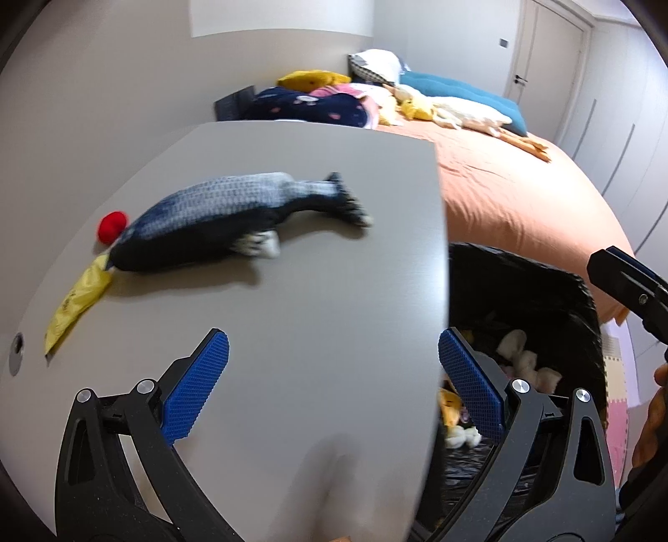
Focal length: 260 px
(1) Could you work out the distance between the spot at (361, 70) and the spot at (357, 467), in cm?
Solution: 196.7 centimetres
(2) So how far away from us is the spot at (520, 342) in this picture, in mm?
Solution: 412 millimetres
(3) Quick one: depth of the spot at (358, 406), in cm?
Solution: 14.7 centimetres
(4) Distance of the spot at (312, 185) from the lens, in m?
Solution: 0.231 metres
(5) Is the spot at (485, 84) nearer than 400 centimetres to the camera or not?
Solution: yes
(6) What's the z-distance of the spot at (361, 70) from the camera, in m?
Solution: 1.409 metres
